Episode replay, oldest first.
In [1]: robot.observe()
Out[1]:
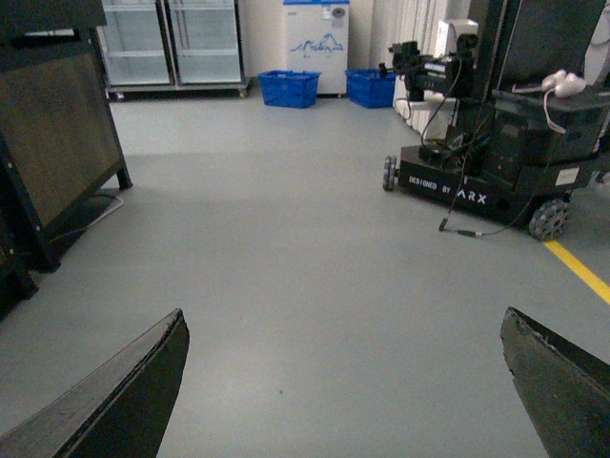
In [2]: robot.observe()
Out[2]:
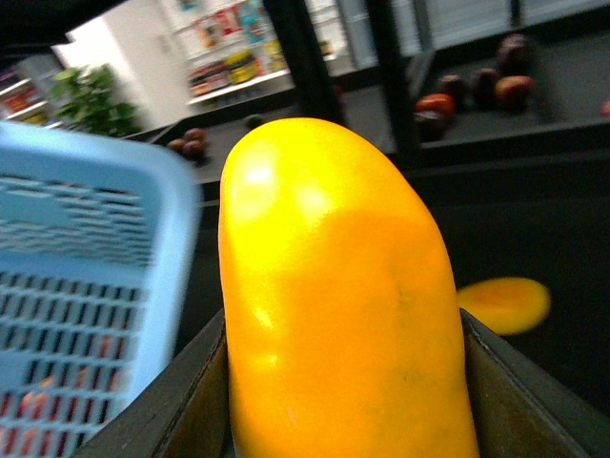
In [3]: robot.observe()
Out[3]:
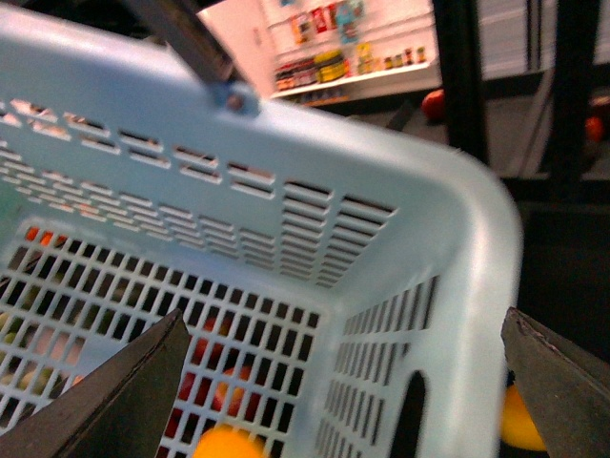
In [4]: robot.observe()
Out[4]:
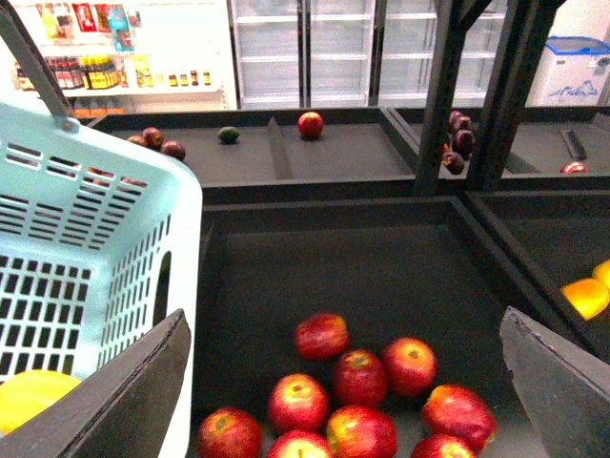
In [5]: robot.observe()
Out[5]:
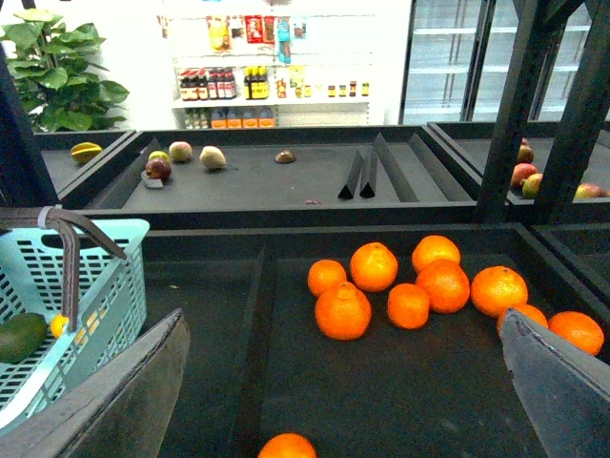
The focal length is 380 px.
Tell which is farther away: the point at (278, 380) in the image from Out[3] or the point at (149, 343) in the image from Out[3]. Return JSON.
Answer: {"result": "point at (278, 380) in the image from Out[3]"}
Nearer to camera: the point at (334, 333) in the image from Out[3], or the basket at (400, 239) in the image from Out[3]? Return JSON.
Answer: {"result": "basket at (400, 239) in the image from Out[3]"}
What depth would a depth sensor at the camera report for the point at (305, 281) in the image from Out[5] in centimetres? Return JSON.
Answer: {"result_cm": 79.2}
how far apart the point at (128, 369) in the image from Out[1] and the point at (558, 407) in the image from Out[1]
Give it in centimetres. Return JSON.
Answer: {"result_cm": 9.0}
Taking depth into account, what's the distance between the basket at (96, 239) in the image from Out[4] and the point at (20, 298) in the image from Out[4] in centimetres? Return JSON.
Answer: {"result_cm": 9.6}
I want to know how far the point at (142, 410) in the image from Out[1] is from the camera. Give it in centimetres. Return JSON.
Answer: {"result_cm": 7.8}
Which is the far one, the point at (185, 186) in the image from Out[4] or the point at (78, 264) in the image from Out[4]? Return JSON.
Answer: {"result": "point at (78, 264) in the image from Out[4]"}
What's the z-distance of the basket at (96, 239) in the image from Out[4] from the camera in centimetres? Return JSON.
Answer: {"result_cm": 42.9}
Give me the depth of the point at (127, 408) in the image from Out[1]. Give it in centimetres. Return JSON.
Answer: {"result_cm": 7.2}
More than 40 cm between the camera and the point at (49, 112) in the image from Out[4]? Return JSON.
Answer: {"result": false}
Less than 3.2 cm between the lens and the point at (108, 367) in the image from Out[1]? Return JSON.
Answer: {"result": false}
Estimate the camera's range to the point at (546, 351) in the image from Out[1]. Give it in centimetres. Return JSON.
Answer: {"result_cm": 8.2}
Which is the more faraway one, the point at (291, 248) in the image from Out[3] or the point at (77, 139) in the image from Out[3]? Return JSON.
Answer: {"result": "point at (291, 248) in the image from Out[3]"}
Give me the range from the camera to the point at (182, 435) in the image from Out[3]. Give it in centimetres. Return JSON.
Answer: {"result_cm": 31.5}
